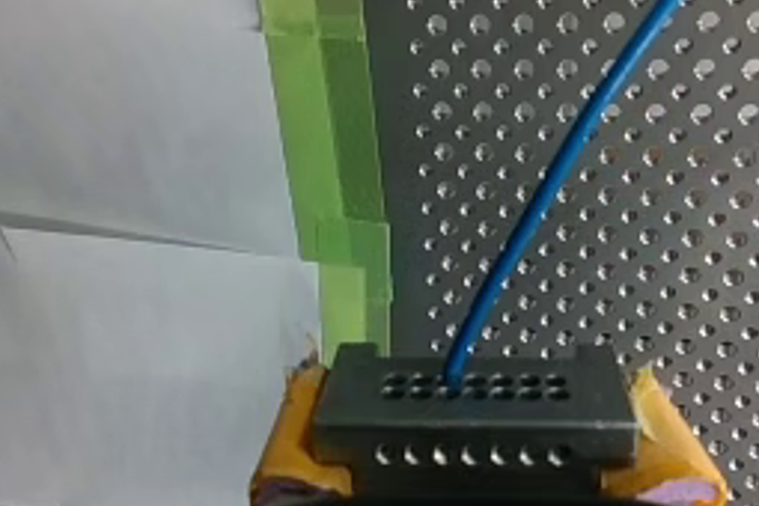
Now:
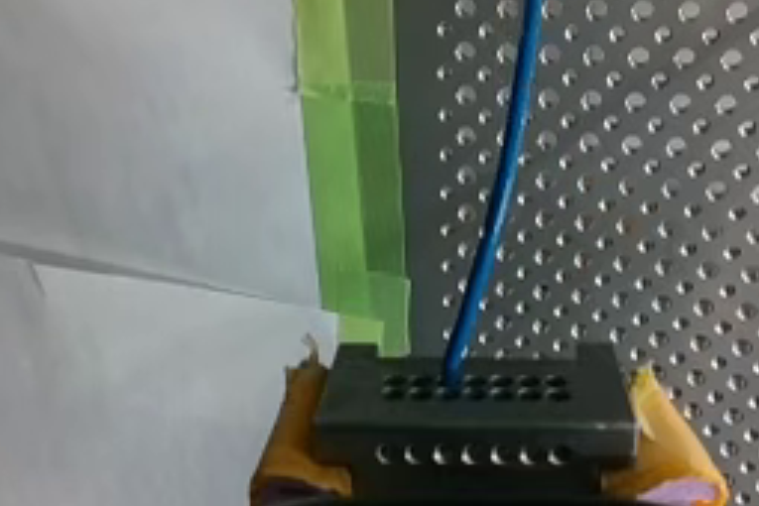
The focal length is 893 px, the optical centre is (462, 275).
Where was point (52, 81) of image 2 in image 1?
[8, 34]
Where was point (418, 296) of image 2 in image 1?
[398, 240]
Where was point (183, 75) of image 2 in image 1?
[143, 20]
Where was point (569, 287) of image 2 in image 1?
[554, 224]
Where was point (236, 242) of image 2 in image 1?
[209, 194]
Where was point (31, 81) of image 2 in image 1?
out of view
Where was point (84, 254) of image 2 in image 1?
[54, 215]
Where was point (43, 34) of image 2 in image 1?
out of view
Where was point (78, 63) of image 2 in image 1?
[34, 14]
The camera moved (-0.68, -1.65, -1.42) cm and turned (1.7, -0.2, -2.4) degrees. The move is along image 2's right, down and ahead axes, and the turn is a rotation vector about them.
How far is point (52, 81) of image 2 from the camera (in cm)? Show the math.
In image 1: (8, 34)
Lens distortion: small
Corrected for the turn = (8, 34) rotated by (-1.7, 0.2, 2.4) degrees = (25, 44)
Shift in y = 44 - 81 = -37 px
Pixels from centre = 44 - 275 = -231 px
Depth = (focal length · move down - pixels from centre · move ahead) / shift = (893 · (-1.65) - (-231) · (-1.42)) / (-37) = (-1473.45 - 328.02) / (-37) = -1801.47 / (-37) = 48.7 cm
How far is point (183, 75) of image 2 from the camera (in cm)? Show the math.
In image 1: (143, 20)
Lens distortion: small
Corrected for the turn = (143, 20) rotated by (-1.7, 0.2, 2.4) degrees = (159, 36)
Shift in y = 36 - 75 = -39 px
Pixels from centre = 36 - 275 = -239 px
Depth = (focal length · move down - pixels from centre · move ahead) / shift = (893 · (-1.65) - (-239) · (-1.42)) / (-39) = (-1473.45 - 339.38) / (-39) = -1812.83 / (-39) = 46.5 cm
